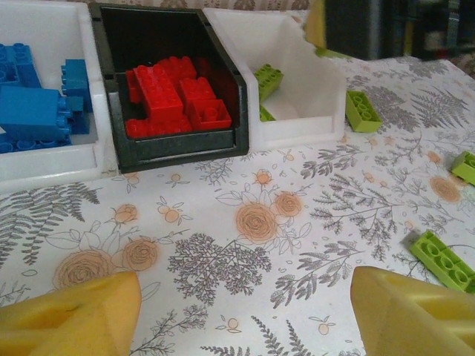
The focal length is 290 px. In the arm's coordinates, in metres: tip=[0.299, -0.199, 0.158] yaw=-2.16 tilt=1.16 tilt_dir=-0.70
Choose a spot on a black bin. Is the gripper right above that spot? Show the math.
Black bin: pixel (185, 151)
Going straight down, the gripper lands at: (199, 354)
Gap right in the picture ≈ -0.030 m
Gap up in the picture ≈ 0.152 m
Picture right, in the arm's axes = (cos(yaw), sin(yaw)) = (cos(-2.16), sin(-2.16)) = (-0.556, -0.831)
Picture up, in the arm's axes = (-sin(yaw), cos(yaw)) = (0.831, -0.556)
Move = gap right × picture right + gap up × picture up = -0.030 × (-0.556, -0.831) + 0.152 × (0.831, -0.556) = (0.143, -0.060) m
Goal = tip + move = (0.299, -0.199) + (0.143, -0.060) = (0.442, -0.259) m
Distance to move = √(0.143² + (-0.060)²) = 0.155 m
Lined up (within 0.02 m)? 0.155 ≥ 0.02, so no
